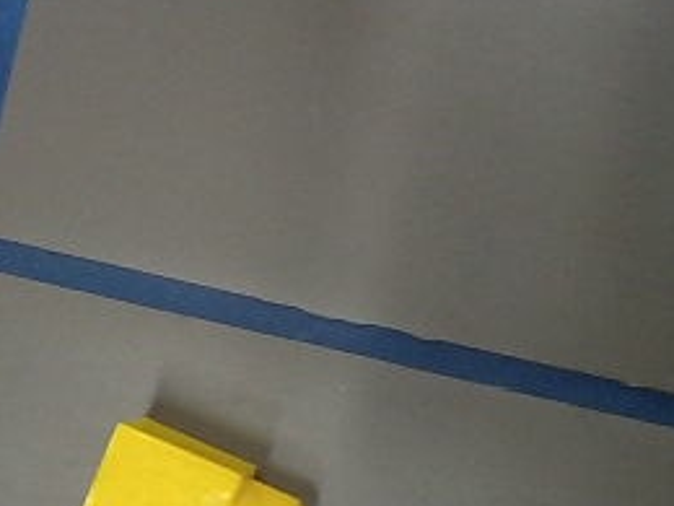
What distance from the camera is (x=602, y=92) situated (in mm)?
368

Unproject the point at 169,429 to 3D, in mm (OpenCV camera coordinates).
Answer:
(-51, 54, 371)

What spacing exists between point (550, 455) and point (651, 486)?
0.032 metres

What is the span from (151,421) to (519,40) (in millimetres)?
162

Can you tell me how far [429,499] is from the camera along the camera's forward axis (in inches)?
14.46

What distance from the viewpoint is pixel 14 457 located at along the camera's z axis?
14.98 inches

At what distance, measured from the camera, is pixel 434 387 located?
369mm

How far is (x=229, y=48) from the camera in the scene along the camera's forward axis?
0.379 metres

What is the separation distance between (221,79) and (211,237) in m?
0.048

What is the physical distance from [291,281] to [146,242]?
4.6 cm

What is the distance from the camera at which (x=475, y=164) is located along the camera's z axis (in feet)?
1.215

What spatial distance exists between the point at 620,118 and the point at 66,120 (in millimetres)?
169

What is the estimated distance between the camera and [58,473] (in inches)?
14.91

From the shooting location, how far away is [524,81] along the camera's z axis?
37.0 cm

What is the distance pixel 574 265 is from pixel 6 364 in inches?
6.98

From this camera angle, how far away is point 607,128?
14.44 inches

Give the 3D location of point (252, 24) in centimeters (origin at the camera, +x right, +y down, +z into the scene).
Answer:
(-2.5, -6.9, 37.9)

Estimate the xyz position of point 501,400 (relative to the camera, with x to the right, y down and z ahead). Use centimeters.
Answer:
(5.0, 4.5, 36.7)
